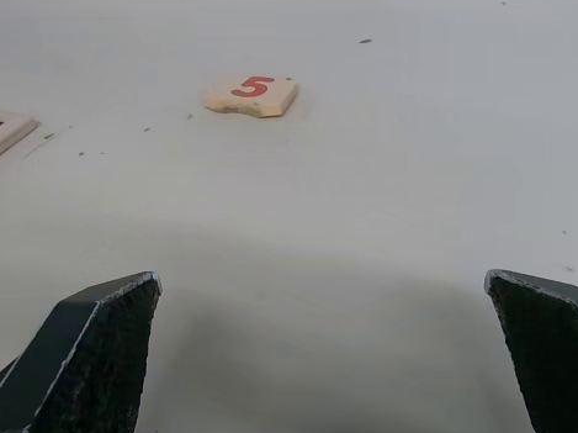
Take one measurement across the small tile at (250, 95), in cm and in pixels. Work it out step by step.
Real size ≈ 3.7 cm
Opposite edges: (207, 92), (294, 99)
Size in the image = √((294 − 207)² + (99 − 92)²) = 87 px
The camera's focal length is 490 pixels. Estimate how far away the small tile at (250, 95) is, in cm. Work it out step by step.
Depth = focal length × real size / size in the image = 490 × 3.7 / 87 = 20.8 cm
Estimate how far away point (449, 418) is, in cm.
9.6
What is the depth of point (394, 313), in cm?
11.9
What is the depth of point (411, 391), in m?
0.102
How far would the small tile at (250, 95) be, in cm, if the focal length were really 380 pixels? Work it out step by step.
Depth = focal length × real size / size in the image = 380 × 3.7 / 87 = 16.2 cm
